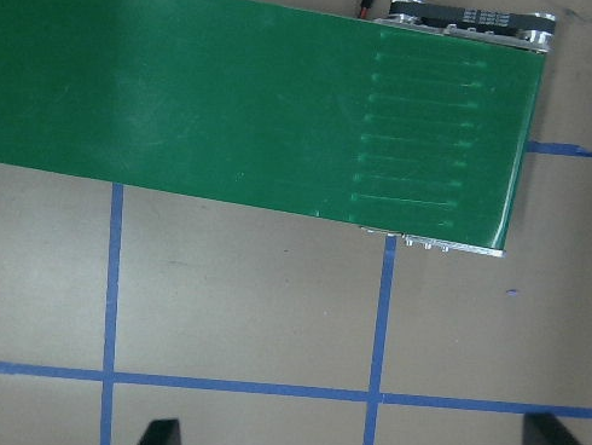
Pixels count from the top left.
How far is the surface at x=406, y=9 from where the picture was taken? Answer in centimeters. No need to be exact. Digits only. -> 43
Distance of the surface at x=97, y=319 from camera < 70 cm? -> Yes
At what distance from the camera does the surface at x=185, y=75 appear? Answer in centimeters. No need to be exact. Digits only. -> 42
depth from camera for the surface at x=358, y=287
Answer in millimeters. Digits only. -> 510
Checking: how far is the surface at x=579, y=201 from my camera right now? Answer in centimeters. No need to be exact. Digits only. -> 50
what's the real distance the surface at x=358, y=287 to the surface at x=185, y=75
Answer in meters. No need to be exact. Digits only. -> 0.24
